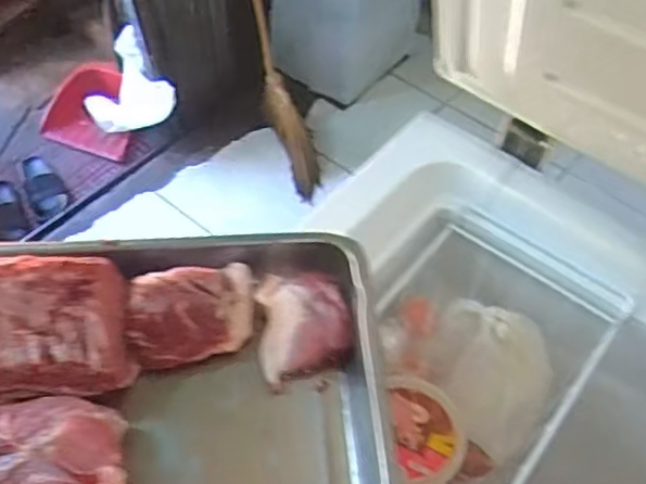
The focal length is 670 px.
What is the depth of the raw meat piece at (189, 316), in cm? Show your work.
Edge pixels: (126, 316), (254, 316)
Physical size: about 10.8 cm
Size in the image = 254 - 126 = 128 px
Depth = focal length * physical size / size in the image = 670 * 10.8 / 128 = 56.5 cm
